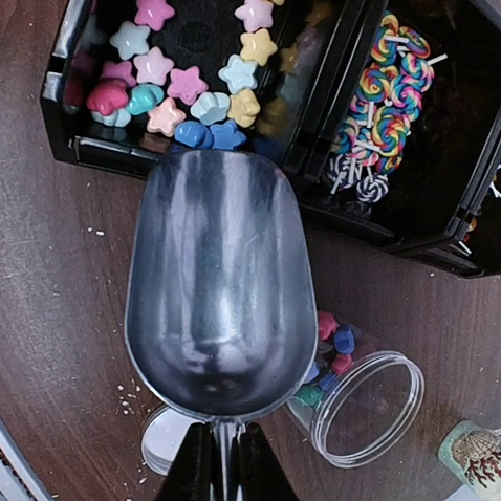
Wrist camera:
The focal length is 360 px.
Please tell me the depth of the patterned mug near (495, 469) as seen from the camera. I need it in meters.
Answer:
It's roughly 0.300 m from the lens.
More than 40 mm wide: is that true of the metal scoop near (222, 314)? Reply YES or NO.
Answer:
YES
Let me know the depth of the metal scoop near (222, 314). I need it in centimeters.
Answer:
Roughly 10.2 cm.
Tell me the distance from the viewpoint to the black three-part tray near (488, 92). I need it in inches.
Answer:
About 6.5 in from the camera.
